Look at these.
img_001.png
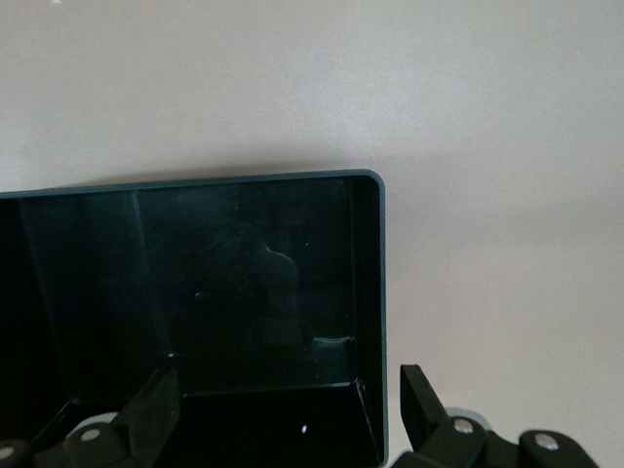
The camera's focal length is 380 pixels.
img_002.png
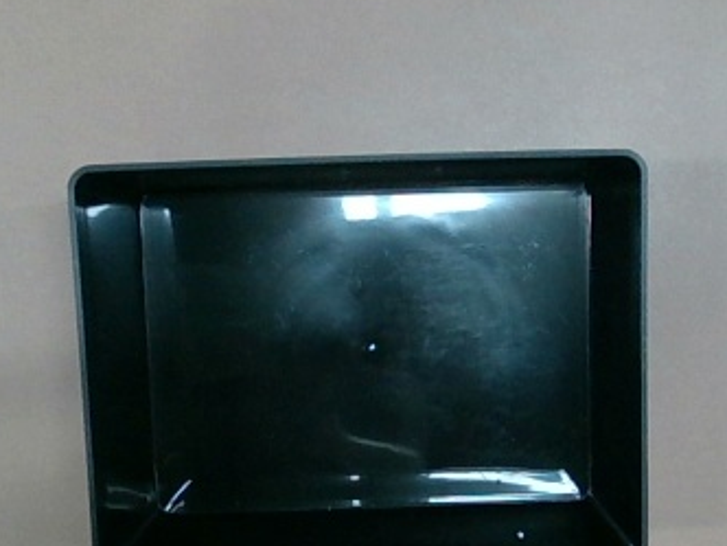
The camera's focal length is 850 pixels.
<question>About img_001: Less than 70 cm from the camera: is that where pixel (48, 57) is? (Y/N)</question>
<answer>Y</answer>
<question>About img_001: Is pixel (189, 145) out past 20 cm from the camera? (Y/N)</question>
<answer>Y</answer>
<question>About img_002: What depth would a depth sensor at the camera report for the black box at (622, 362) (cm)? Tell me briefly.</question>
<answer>Maybe 51.5 cm.</answer>
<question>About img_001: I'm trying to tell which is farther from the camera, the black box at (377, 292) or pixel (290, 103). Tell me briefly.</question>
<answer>Pixel (290, 103), by depth.</answer>
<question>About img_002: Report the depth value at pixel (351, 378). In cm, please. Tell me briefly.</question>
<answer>Close to 58.3 cm.</answer>
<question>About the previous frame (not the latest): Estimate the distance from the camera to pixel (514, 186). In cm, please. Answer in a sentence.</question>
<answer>The depth is 35.5 cm.</answer>
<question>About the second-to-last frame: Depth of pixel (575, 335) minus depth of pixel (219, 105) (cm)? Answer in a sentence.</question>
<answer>It's 6.1 cm deeper.</answer>
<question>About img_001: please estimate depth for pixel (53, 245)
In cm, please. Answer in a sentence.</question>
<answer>Pixel (53, 245) sits about 35.7 cm away.</answer>
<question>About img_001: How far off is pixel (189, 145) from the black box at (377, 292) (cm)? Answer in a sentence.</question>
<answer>The distance is about 21.0 cm.</answer>
